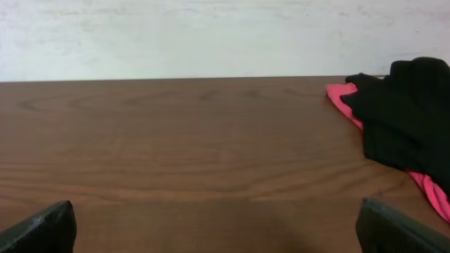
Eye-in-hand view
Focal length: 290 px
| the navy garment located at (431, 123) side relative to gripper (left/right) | right |
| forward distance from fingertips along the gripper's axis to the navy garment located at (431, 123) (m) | 0.253 |
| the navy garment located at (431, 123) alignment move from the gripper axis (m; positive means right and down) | 0.273, 0.083 |
